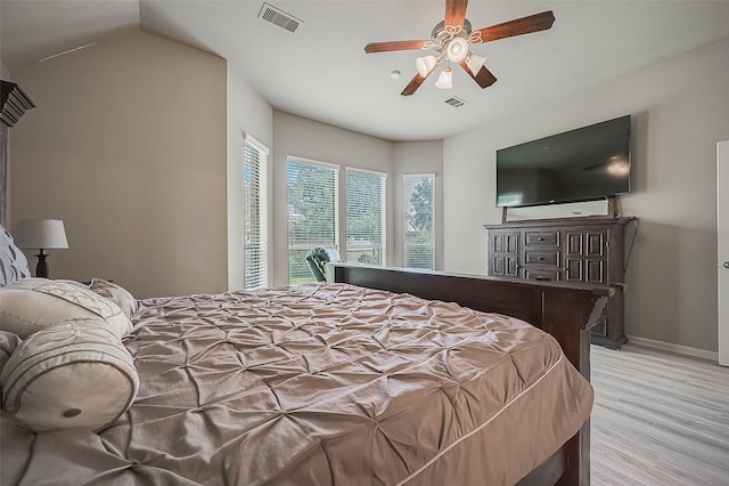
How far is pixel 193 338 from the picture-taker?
1.16 m

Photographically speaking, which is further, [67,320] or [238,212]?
[238,212]

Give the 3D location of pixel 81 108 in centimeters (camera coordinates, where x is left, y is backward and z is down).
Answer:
(240, -271, -114)

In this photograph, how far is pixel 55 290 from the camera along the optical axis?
0.98 meters

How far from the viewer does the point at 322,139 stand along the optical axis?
192 inches

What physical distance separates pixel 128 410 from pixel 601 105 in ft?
16.0

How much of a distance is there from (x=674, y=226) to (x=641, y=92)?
57.7 inches

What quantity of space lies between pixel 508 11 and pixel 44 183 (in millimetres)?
3976

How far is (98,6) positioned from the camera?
2.41 metres

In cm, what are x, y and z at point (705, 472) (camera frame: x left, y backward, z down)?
(-165, -154, 111)

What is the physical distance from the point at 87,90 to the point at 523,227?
4651 mm

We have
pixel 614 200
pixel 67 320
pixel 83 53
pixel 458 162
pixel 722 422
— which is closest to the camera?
pixel 67 320

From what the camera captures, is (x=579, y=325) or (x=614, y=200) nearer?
(x=579, y=325)

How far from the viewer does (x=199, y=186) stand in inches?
123

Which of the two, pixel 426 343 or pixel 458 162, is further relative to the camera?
pixel 458 162

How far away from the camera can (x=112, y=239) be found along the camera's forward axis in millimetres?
2797

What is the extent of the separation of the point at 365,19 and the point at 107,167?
2531mm

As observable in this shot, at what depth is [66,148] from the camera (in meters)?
2.67

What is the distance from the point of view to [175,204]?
9.87 ft

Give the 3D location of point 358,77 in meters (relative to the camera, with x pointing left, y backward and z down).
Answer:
(0.07, -3.53, -1.83)

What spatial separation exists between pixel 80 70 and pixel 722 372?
5977mm

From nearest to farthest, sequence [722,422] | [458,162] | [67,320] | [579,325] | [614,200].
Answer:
1. [67,320]
2. [579,325]
3. [722,422]
4. [614,200]
5. [458,162]

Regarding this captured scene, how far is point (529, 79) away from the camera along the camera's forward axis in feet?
11.6
